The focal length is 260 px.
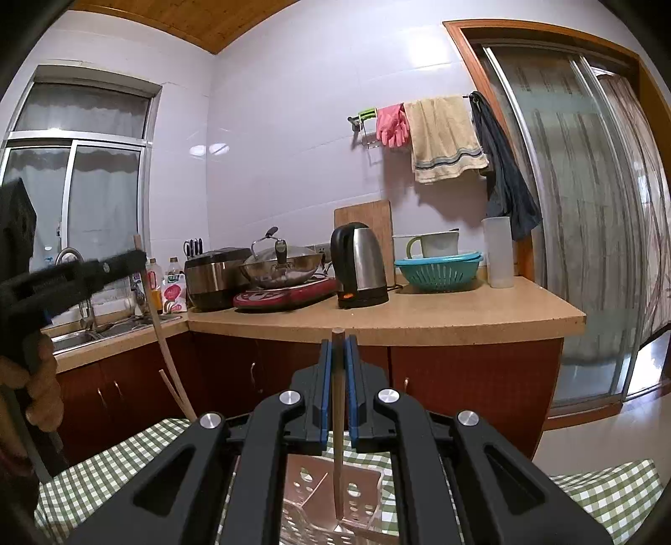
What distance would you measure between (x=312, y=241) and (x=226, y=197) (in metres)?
0.70

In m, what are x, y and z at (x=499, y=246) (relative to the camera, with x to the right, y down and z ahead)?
(0.484, -0.108, 0.653)

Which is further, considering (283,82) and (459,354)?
(283,82)

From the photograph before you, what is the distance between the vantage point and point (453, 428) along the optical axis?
6.1 cm

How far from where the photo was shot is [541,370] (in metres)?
0.37

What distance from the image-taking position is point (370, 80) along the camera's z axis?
948mm

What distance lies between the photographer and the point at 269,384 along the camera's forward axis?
67.4 centimetres

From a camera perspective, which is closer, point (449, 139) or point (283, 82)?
point (449, 139)

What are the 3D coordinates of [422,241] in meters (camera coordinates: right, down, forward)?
(0.279, -0.135, 0.806)

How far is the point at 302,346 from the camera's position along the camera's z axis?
596 millimetres

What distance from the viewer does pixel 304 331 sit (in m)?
0.57

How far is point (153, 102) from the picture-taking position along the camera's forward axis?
1100mm

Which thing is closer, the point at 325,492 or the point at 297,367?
the point at 325,492

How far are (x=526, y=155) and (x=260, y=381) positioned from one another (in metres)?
1.35

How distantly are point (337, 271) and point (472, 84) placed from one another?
1021mm

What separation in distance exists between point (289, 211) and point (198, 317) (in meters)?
0.68

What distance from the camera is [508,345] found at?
394 millimetres

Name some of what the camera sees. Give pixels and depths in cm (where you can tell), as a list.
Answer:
- holder [306,482]: 22.8 cm
- green-and-white checked cloth [101,474]
